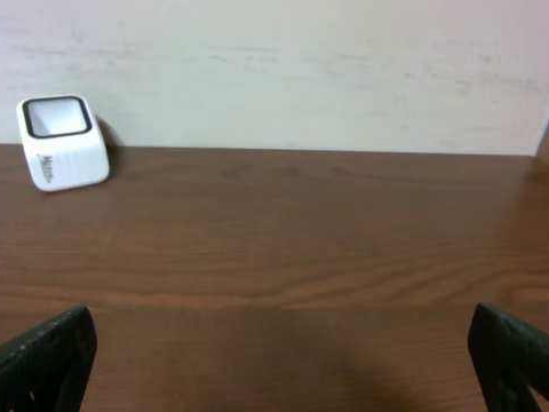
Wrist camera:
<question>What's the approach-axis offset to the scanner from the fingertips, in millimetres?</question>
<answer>360 millimeters</answer>
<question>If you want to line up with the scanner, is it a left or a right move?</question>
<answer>left</answer>
